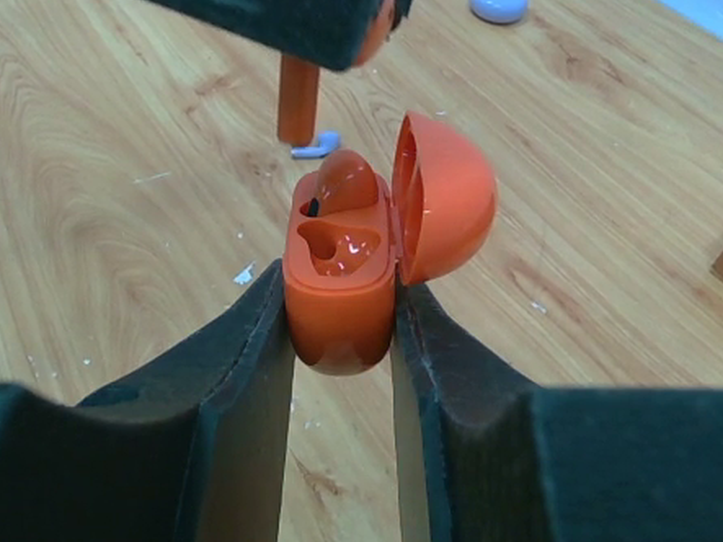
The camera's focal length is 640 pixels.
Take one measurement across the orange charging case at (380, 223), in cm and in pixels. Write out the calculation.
Real size ≈ 4.8 cm
Endpoints: (288, 328), (459, 135)
Size in pixels = √((459 − 288)² + (328 − 135)²) = 258 px
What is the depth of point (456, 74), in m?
0.49
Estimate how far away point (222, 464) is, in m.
0.07
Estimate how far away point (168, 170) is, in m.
0.39
